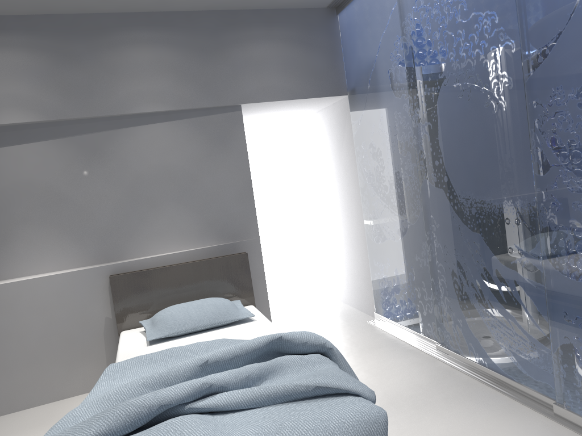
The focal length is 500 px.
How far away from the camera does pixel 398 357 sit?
355cm

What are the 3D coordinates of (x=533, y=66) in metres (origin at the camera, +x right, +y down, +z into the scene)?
(1.10, -0.69, 2.28)

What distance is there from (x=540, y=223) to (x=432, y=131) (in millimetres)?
1014

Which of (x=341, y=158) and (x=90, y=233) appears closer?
(x=90, y=233)

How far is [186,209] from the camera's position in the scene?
400 cm

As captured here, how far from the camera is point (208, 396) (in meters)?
2.06

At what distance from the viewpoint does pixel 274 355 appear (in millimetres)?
2503

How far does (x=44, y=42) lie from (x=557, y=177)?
3.43m

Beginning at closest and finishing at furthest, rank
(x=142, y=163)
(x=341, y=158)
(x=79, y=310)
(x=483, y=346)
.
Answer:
(x=483, y=346)
(x=79, y=310)
(x=142, y=163)
(x=341, y=158)

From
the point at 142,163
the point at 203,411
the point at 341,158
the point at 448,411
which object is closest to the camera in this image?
the point at 203,411

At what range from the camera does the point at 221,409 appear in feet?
6.49

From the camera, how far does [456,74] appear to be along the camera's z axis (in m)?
2.85

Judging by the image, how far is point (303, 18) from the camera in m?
4.22

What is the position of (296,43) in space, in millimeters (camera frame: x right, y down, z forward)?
(50, -1455, 4208)

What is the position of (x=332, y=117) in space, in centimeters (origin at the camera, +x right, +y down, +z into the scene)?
(39, -96, 481)

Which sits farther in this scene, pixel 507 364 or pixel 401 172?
pixel 401 172

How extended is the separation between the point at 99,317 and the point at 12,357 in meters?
0.61

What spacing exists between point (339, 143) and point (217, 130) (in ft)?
4.12

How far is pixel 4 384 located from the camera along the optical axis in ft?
11.4

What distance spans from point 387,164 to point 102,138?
7.14 feet

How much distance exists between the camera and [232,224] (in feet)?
13.5

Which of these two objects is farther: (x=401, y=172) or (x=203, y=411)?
(x=401, y=172)

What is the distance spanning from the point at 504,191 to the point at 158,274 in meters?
2.44
